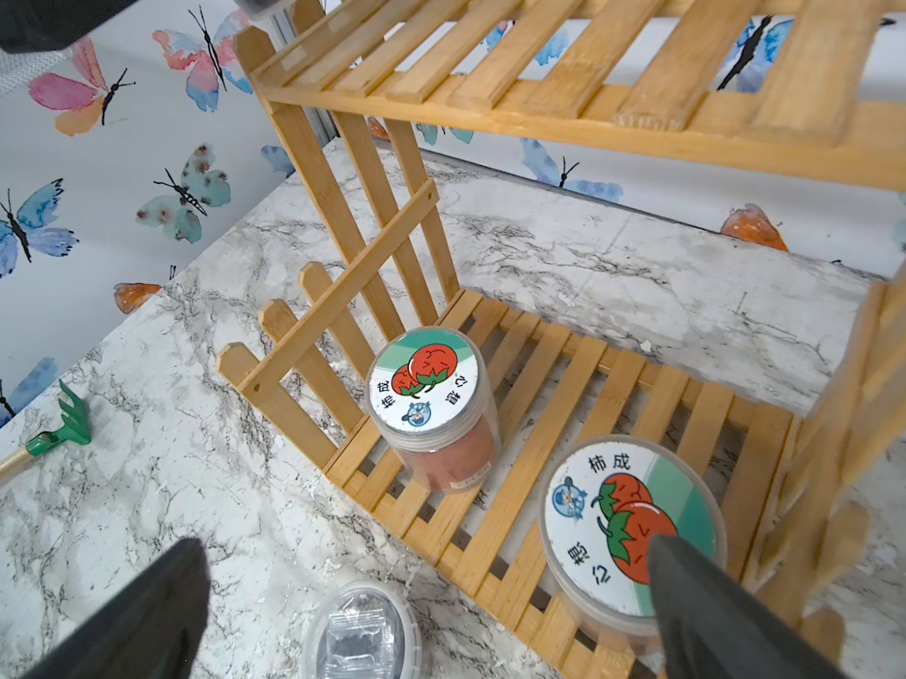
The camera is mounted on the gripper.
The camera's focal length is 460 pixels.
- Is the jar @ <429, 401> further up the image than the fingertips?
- yes
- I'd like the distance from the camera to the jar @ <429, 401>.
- 29.5 cm
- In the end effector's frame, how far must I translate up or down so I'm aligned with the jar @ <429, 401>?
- 9.5 cm down
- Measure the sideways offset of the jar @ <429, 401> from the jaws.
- 0.6 cm to the right
